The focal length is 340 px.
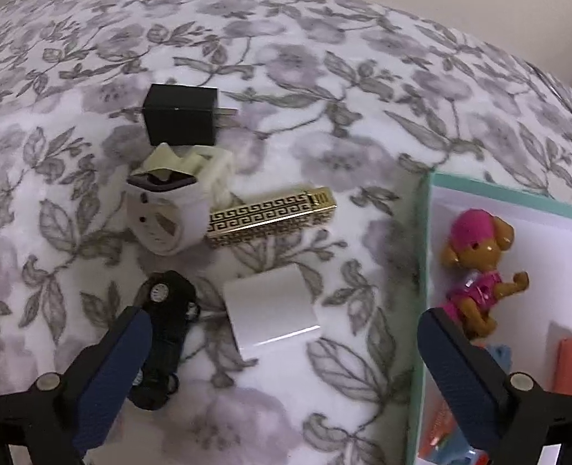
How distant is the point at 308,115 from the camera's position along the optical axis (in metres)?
0.261

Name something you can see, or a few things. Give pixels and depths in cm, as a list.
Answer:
- floral-cloth counter (227, 69): 28.0 cm
- cream plug (201, 165): 20.3 cm
- black toy car (165, 337): 15.7 cm
- gold patterned bar (269, 216): 19.8 cm
- black charger block (181, 115): 21.5 cm
- white cube charger (273, 317): 16.4 cm

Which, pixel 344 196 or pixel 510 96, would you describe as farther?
pixel 510 96

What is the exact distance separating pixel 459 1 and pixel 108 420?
21.16 inches

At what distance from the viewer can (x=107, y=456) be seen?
0.143 meters

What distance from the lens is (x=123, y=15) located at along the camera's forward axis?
0.346 meters

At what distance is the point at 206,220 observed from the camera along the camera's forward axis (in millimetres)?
180

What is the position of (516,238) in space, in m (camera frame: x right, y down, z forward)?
(0.176, 0.007, 0.218)

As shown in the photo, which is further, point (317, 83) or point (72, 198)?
point (317, 83)

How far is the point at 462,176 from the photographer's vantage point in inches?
8.17

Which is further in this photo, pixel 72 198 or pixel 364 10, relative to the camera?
pixel 364 10

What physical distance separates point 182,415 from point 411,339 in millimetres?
138

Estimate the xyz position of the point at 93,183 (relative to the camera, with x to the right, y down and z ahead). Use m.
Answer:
(-0.143, -0.035, 0.223)

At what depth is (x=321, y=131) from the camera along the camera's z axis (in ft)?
0.838

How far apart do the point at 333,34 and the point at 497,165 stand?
8.69 inches

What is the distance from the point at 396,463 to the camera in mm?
153

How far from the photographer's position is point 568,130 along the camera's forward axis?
294mm

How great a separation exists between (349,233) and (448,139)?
13.4cm
